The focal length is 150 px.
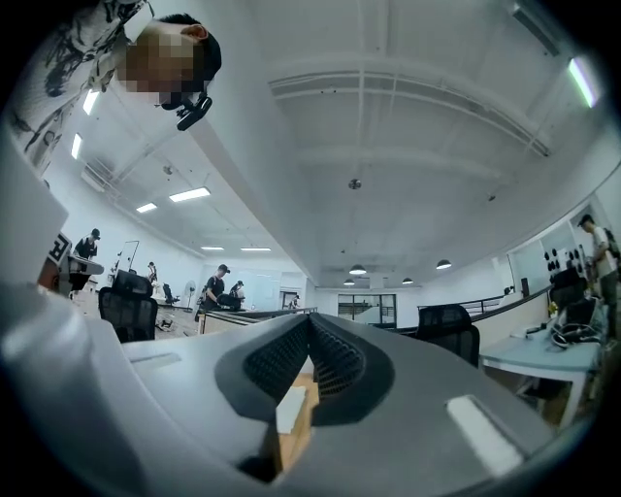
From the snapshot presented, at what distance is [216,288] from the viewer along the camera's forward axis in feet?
8.373

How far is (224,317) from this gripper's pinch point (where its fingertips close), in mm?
1134

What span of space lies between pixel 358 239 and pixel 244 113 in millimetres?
4925

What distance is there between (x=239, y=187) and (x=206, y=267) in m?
6.636

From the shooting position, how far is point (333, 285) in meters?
6.827

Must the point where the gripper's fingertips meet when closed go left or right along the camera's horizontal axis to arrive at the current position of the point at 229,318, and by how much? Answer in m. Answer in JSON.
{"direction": "left", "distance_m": 0.572}

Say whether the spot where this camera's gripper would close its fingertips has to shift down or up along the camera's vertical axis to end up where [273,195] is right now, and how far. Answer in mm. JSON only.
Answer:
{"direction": "up", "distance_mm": 672}

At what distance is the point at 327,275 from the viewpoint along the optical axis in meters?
7.091

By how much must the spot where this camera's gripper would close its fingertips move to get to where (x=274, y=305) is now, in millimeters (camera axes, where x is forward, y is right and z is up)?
(5170, -1357, -2334)

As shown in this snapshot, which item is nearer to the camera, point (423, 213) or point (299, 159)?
point (299, 159)

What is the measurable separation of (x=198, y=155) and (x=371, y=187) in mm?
3866

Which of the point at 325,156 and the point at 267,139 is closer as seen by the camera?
the point at 267,139

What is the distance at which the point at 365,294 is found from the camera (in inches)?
263.94

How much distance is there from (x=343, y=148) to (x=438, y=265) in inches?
184.01

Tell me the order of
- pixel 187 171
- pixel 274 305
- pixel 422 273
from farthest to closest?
pixel 422 273 → pixel 274 305 → pixel 187 171

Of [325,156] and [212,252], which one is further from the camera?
[212,252]

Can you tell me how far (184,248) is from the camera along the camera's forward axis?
203.86 inches

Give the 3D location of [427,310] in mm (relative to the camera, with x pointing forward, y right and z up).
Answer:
(668, 677, -388)

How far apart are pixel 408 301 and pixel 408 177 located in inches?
243.06

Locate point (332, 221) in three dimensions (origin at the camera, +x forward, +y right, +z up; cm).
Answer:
(437.2, 67.9, 63.7)

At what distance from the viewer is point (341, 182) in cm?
302.2

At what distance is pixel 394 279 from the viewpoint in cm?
648.3

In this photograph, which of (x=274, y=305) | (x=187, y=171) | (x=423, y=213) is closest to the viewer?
(x=187, y=171)

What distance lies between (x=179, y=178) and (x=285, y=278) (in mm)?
4952

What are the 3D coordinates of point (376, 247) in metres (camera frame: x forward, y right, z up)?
(5.625, 2.712, -0.169)

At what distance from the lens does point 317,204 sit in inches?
147.33

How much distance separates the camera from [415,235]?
4577 millimetres
